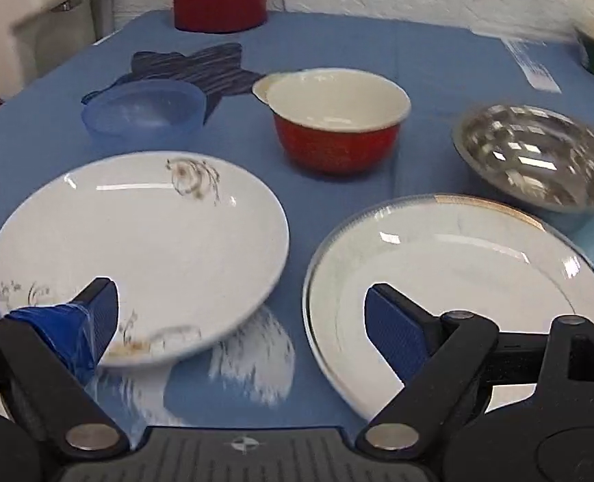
how far away is the steel bowl at (545, 156) from the camera in this shot
(A) 20.8 in
(B) 10.1 in
(C) 7.1 in
(D) 14.5 in
=> D
depth from camera for the blue plastic bowl at (145, 111)
(A) 9.0 in
(B) 16.8 in
=> B
In this picture, how far from the camera is the spot at pixel (200, 237)?
(A) 12.8 in
(B) 6.2 in
=> A
Compared with the spot at pixel (50, 373), is the spot at pixel (512, 301) farther from the camera?
(A) No
(B) Yes
=> B
Which would the camera see as farther away: the spot at pixel (133, 44) or the spot at pixel (448, 246)?
(A) the spot at pixel (448, 246)
(B) the spot at pixel (133, 44)
=> B
Not the pixel distance, the real one: how far is the blue plastic bowl at (145, 111) from the steel bowl at (545, 156)?
(A) 13.5 in
(B) 27.6 in
=> A
